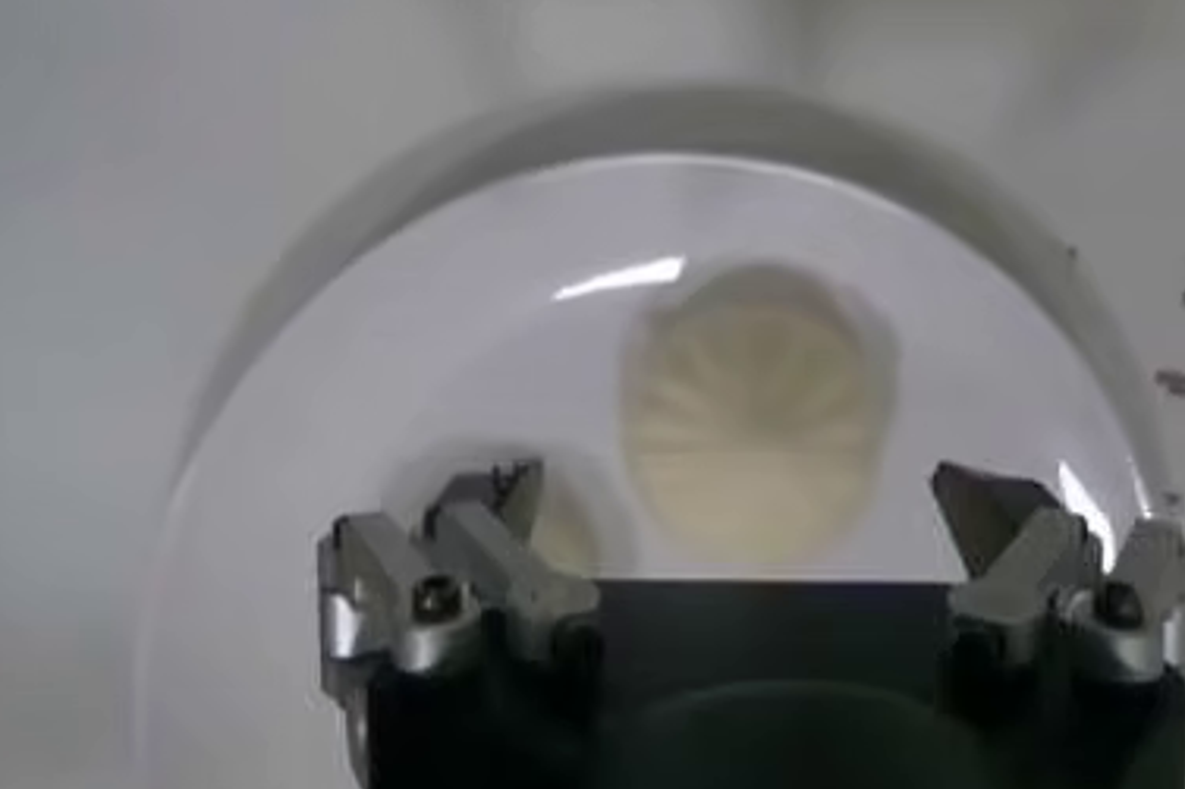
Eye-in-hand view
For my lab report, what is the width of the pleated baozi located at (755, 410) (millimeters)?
88 mm
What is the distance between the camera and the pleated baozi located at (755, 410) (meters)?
0.325 m
